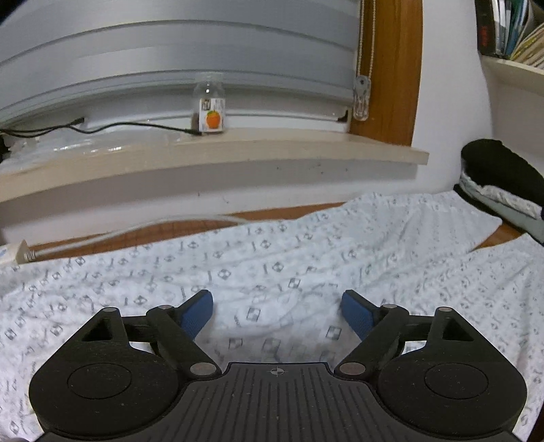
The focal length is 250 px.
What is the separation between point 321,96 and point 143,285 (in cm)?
40.0

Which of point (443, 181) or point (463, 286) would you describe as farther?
point (443, 181)

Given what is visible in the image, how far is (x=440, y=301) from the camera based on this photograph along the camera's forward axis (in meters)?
0.208

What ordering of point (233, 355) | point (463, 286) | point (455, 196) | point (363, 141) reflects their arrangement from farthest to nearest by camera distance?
1. point (455, 196)
2. point (363, 141)
3. point (463, 286)
4. point (233, 355)

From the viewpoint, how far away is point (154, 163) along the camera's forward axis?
24.1 cm

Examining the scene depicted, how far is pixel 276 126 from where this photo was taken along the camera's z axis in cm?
41.8

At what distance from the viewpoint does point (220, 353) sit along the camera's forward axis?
0.493ft

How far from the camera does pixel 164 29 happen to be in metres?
0.245

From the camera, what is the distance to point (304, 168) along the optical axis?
14.68 inches

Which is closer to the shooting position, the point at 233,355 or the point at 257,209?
the point at 233,355

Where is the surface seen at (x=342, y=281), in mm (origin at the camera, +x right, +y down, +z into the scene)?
(59, 45, 223)

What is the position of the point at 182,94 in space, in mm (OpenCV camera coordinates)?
(-138, -202, 318)

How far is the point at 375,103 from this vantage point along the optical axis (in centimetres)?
40.1

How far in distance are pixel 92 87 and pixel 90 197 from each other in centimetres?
15.6

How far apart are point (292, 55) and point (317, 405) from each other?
44.0 cm

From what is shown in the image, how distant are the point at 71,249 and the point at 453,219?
621 millimetres

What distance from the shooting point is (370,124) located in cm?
43.1

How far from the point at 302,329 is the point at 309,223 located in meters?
0.175

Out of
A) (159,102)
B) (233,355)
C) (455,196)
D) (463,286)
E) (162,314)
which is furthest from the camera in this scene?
(455,196)

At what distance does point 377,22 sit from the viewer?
12.78 inches

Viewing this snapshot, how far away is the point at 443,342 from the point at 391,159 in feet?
1.281

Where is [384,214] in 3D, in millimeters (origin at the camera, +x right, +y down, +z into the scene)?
(169, -28, 378)

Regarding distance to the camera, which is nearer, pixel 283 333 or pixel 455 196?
pixel 283 333
